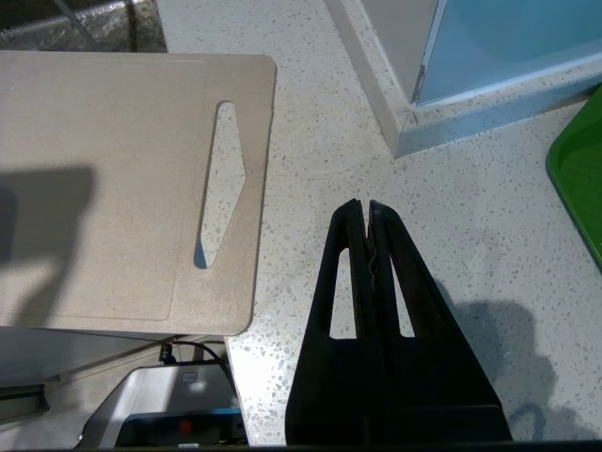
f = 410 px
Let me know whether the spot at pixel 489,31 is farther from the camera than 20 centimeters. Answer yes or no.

yes

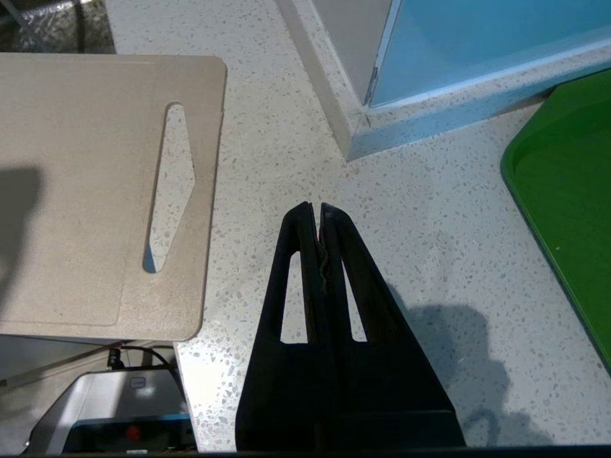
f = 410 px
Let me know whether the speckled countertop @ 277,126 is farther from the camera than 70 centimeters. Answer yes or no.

no

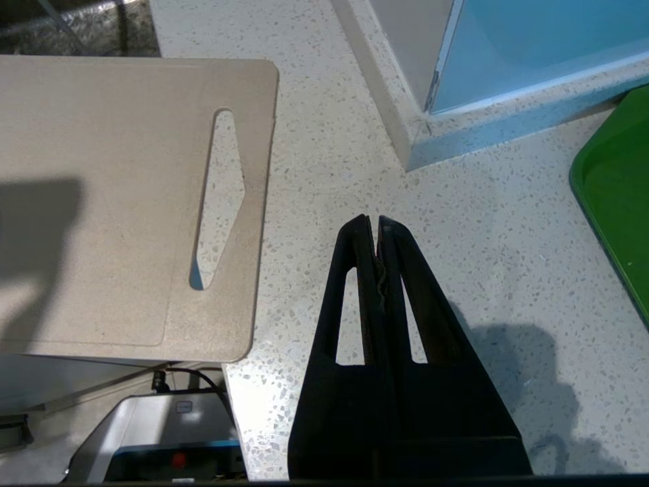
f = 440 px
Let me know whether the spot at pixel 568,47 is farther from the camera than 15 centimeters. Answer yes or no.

yes

